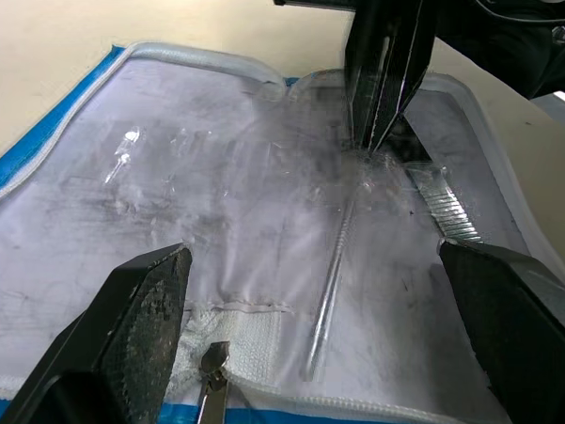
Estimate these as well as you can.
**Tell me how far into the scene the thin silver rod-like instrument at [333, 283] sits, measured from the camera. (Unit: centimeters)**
about 9.8 cm

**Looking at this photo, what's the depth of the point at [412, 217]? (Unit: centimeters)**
about 11.6 cm

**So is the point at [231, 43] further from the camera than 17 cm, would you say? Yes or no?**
yes

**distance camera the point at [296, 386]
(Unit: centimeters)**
about 7.9 cm

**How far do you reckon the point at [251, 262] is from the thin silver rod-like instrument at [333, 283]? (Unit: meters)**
about 0.023 m

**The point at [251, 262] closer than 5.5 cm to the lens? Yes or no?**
no

